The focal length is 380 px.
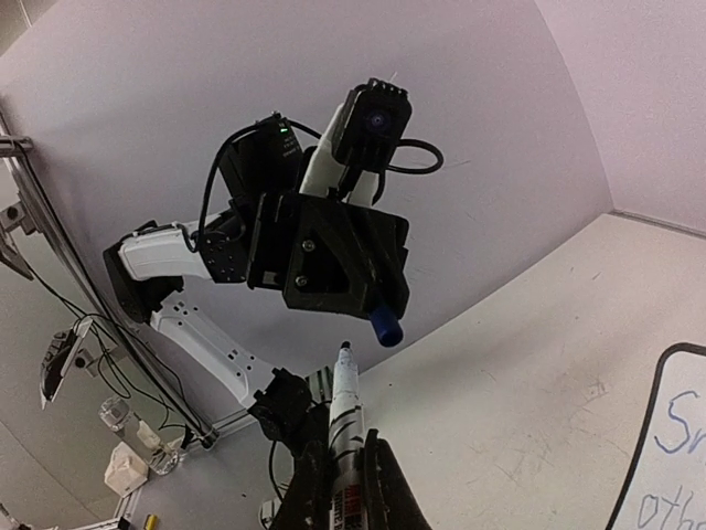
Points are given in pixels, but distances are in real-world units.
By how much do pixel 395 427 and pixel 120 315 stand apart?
548 mm

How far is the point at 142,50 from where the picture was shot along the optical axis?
52.6cm

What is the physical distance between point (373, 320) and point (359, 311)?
0.40 inches

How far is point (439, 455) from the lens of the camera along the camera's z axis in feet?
1.472

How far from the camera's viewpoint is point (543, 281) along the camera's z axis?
65.7 cm

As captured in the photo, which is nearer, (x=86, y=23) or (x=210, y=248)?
(x=210, y=248)

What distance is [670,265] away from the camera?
47.2cm

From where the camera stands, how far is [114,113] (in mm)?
550

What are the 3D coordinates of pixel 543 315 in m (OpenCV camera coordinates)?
(0.332, 0.081, 0.576)

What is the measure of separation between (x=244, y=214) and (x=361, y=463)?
26.7 cm

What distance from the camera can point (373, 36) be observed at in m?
0.578

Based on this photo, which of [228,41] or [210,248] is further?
[228,41]

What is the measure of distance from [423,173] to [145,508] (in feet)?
2.830

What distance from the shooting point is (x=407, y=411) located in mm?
561

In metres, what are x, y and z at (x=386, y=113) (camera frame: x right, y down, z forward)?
(0.023, -0.087, 0.203)

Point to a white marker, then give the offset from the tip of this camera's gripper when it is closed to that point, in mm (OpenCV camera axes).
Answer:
(344,403), offset (-2, -11, 14)

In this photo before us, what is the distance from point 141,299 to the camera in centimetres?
47.8
